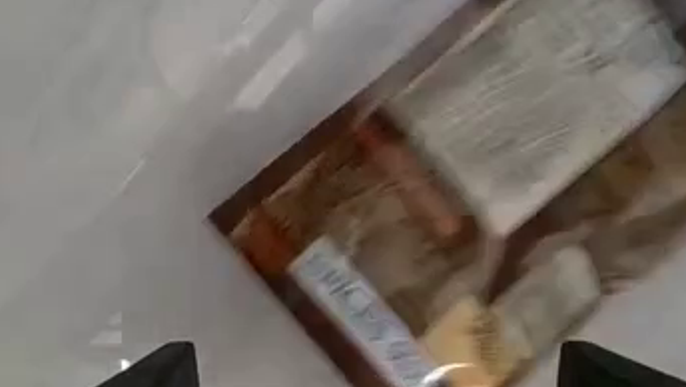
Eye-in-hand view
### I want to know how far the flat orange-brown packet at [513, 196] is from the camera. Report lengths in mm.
149mm

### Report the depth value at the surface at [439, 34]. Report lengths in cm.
15.0cm

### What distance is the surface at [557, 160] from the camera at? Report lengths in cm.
15.2cm

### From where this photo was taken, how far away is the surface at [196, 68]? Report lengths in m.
0.147m

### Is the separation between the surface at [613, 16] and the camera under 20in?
yes

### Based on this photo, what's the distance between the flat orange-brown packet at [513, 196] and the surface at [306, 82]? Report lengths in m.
0.054m

